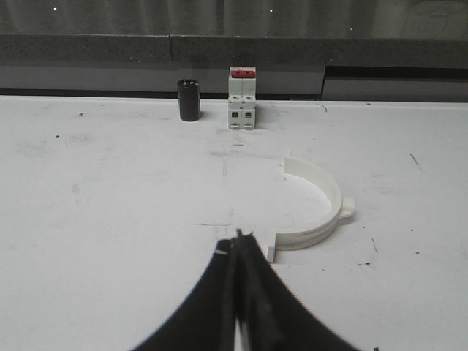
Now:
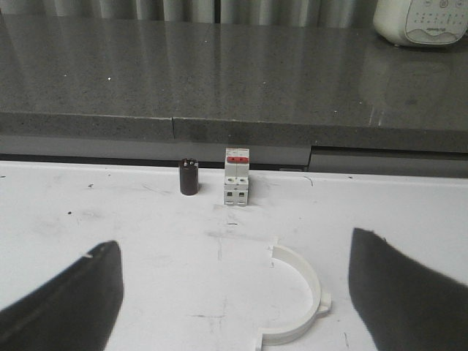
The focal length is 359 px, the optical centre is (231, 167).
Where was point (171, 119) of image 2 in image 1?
[168, 37]
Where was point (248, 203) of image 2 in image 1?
[255, 127]
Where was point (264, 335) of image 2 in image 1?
[277, 235]
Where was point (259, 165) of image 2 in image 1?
[267, 95]
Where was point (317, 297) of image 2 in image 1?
[338, 202]
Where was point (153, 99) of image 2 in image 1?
[149, 23]
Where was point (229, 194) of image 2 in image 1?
[234, 114]
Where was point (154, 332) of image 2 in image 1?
[150, 239]
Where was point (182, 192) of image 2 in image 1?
[182, 119]
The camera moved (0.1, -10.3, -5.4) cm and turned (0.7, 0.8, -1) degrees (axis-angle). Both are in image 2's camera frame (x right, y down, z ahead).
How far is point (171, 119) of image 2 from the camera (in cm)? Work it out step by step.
Match in image 1: (168, 37)
Lens distortion: small
With the camera's turn undone = (168, 37) rotated by (-0.7, -0.8, 1) degrees = (165, 41)
Parallax in y = 41 - 119 = -78 px
Pixels from centre = 41 - 167 = -126 px
Depth = (focal length * move down - pixels from centre * move ahead) / parallax = (359 * (-10.3) - (-126) * (-5.4)) / (-78) = (-3697.7 - 680.4) / (-78) = -4378.1 / (-78) = 56.1 cm
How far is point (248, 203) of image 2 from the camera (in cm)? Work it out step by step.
Match in image 1: (255, 127)
Lens distortion: small
With the camera's turn undone = (255, 127) rotated by (-0.7, -0.8, 1) degrees = (251, 132)
Parallax in y = 132 - 203 = -71 px
Pixels from centre = 132 - 167 = -35 px
Depth = (focal length * move down - pixels from centre * move ahead) / parallax = (359 * (-10.3) - (-35) * (-5.4)) / (-71) = (-3697.7 - 189) / (-71) = -3886.7 / (-71) = 54.7 cm
